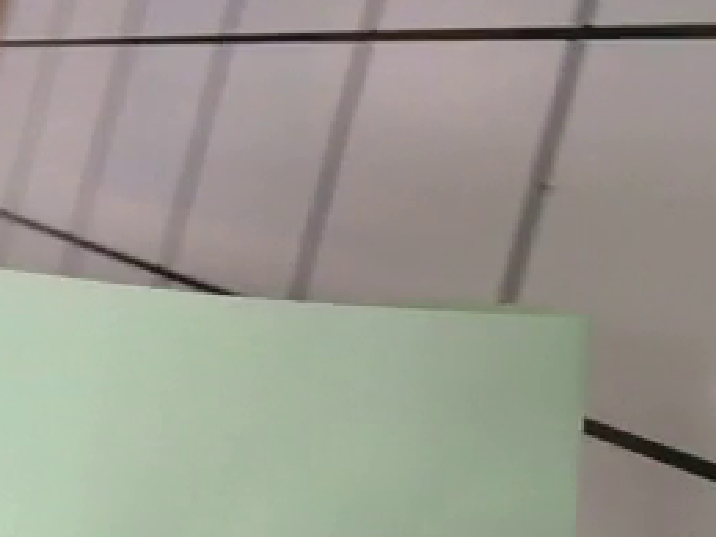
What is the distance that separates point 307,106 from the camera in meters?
0.397

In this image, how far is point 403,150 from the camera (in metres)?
0.346

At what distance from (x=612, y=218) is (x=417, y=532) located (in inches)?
5.80

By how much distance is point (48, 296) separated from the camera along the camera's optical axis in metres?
0.158

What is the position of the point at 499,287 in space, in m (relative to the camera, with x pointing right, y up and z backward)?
(0.039, -0.005, -0.299)

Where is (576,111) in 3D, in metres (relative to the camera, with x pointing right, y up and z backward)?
(0.059, 0.042, -0.290)

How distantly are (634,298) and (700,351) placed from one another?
24 millimetres

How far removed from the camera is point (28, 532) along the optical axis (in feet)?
0.551

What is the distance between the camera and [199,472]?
15.2 centimetres

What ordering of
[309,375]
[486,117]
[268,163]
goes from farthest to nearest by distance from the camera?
1. [268,163]
2. [486,117]
3. [309,375]

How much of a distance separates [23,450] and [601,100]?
180mm

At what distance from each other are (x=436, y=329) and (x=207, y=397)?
0.111 ft

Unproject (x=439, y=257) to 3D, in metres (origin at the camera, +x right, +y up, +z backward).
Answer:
(0.024, 0.003, -0.322)

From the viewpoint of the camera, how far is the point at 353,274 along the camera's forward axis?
0.352 metres

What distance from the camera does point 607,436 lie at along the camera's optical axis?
0.260 m

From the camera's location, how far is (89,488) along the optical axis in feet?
0.526

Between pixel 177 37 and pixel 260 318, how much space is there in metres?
0.374

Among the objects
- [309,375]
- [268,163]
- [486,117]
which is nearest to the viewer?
[309,375]

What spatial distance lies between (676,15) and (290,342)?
171 mm

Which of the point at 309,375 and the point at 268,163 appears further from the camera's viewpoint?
the point at 268,163

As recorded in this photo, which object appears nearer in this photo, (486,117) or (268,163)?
(486,117)

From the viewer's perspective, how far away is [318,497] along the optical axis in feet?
0.479
